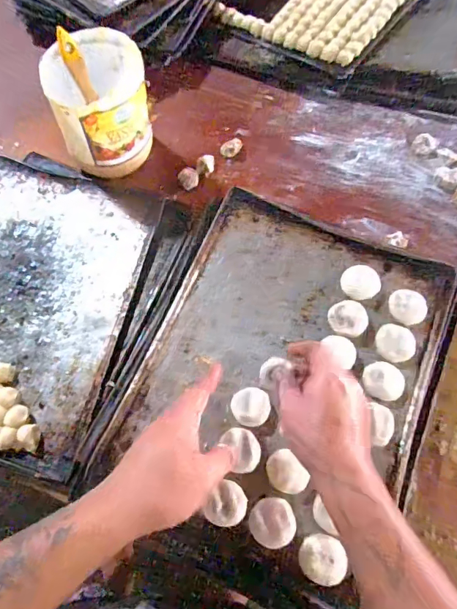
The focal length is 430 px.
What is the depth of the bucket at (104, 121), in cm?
68.7
